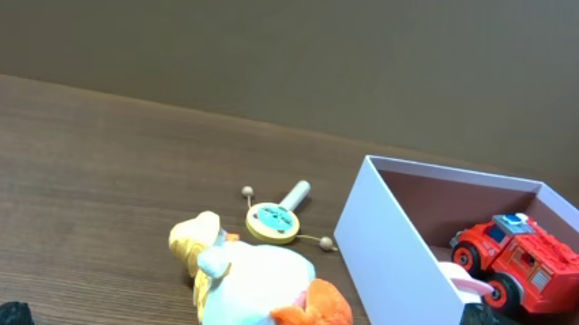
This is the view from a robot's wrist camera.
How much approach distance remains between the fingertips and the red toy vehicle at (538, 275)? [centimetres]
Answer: 20.7
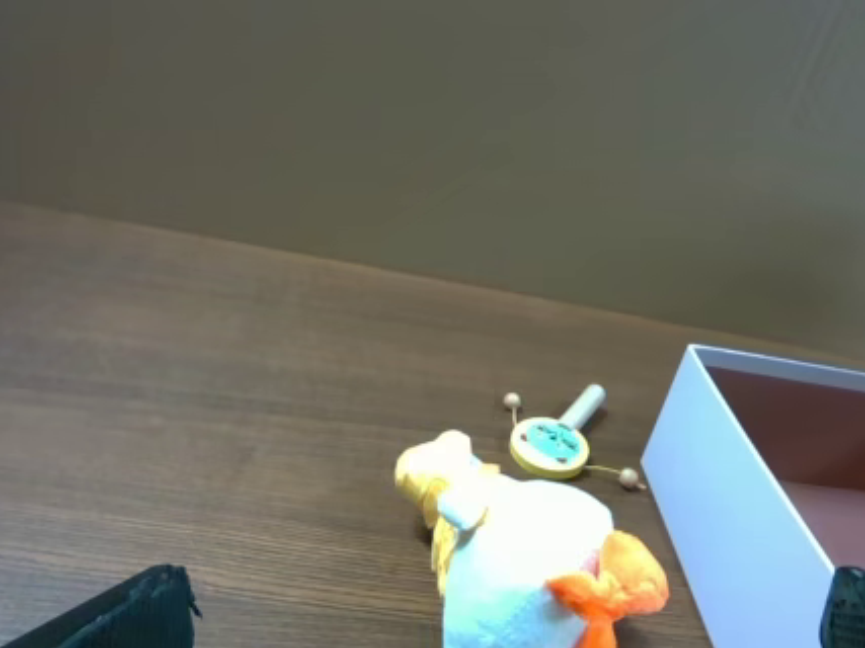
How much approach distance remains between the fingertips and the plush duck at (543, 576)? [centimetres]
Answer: 10.9
